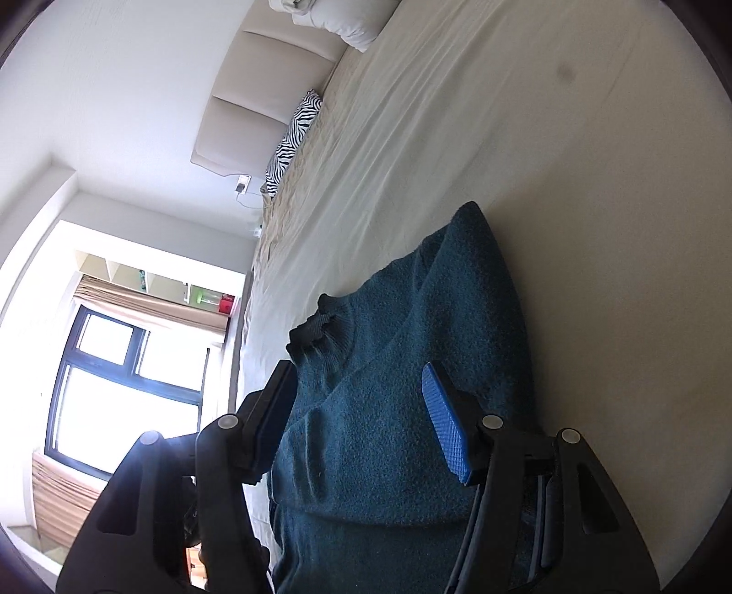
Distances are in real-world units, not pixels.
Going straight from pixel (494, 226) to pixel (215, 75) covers 75 in.
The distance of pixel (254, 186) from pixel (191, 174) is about 21 in.
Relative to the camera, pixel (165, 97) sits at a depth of 47 in.
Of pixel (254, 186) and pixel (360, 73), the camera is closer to pixel (360, 73).
